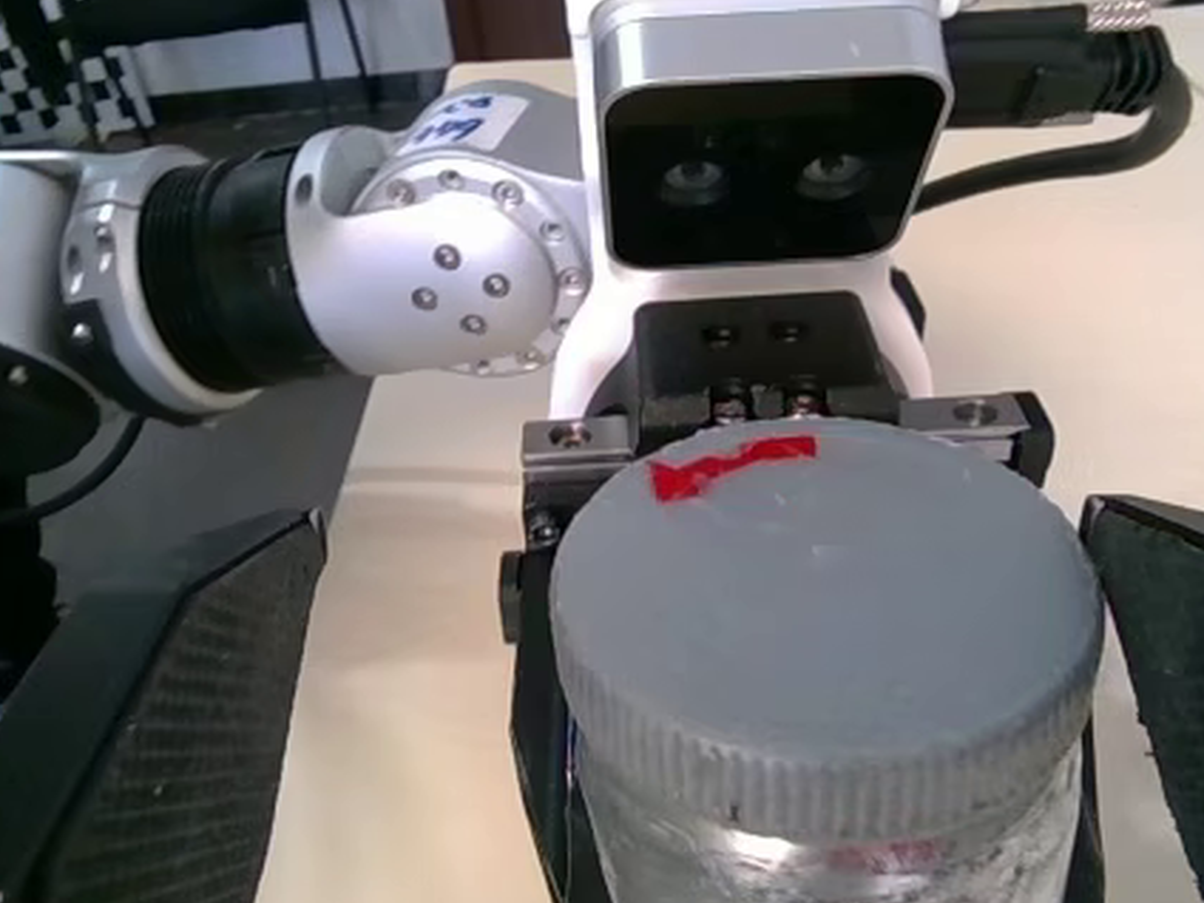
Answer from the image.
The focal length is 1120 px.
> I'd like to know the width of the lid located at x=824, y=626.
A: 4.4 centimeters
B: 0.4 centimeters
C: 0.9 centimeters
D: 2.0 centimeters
A
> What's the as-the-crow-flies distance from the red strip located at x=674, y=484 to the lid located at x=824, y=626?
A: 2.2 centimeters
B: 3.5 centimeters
A
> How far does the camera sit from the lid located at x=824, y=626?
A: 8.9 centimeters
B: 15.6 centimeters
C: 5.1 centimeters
A
